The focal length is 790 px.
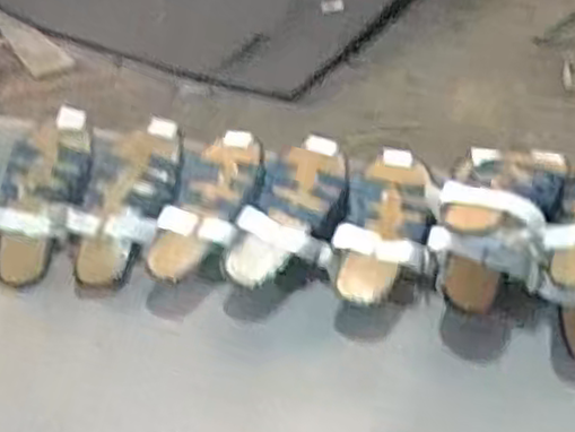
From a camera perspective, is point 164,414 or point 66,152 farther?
point 66,152

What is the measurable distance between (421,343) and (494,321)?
8.3 centimetres

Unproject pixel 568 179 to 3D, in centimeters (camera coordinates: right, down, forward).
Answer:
(30.3, -4.0, 85.1)

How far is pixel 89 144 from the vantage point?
978mm

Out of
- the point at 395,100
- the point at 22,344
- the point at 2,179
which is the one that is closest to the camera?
the point at 22,344

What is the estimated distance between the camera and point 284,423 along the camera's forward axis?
73.9cm

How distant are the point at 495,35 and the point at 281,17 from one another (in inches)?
13.29

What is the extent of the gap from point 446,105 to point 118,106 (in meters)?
0.472

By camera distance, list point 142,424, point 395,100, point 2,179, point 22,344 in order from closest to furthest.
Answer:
point 142,424 < point 22,344 < point 2,179 < point 395,100

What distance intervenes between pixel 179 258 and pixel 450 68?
1.776 feet

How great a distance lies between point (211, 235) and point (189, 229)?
2.9 cm

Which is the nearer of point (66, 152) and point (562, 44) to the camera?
point (66, 152)

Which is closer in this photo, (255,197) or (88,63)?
(255,197)

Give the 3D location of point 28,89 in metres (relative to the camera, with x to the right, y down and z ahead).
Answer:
(-0.401, -0.195, 1.226)

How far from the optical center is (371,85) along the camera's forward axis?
3.802 feet

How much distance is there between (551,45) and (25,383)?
882 mm

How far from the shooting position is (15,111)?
1.181 meters

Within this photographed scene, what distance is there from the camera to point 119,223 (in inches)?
36.06

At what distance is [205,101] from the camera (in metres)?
1.156

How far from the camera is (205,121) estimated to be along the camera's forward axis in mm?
1096

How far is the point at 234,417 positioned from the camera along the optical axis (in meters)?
0.752

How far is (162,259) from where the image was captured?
0.875m

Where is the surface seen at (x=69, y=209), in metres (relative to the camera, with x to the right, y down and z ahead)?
(-0.256, -0.007, 0.928)
